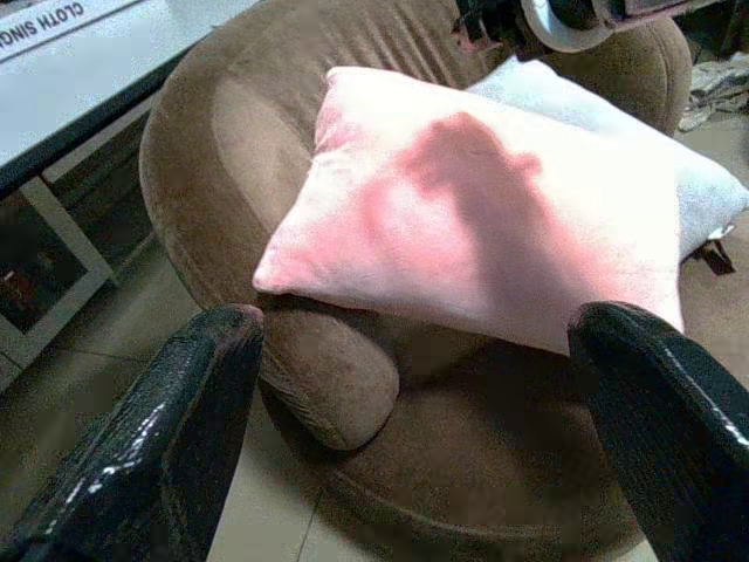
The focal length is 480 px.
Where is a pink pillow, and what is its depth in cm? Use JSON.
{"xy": [467, 223], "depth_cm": 42.8}
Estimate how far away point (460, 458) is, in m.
0.533
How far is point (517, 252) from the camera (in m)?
0.427
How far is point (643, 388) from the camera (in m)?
0.075
